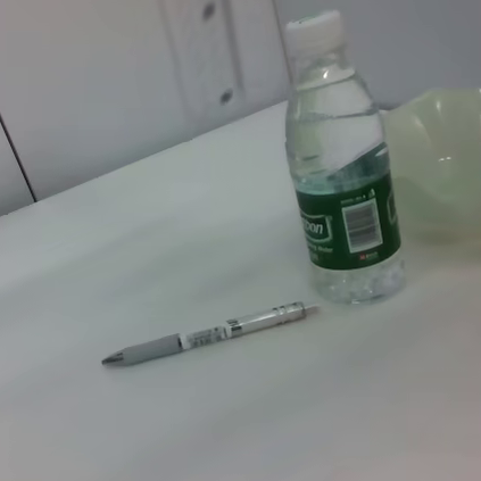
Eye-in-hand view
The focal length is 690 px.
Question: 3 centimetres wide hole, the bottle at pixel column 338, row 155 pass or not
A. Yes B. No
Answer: B

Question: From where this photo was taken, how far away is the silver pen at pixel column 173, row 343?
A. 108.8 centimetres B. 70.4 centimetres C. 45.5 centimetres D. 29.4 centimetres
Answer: C

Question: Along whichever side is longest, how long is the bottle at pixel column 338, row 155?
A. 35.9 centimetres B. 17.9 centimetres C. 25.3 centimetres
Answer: B

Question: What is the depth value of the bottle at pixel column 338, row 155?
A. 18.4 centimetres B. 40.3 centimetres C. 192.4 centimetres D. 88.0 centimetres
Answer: B

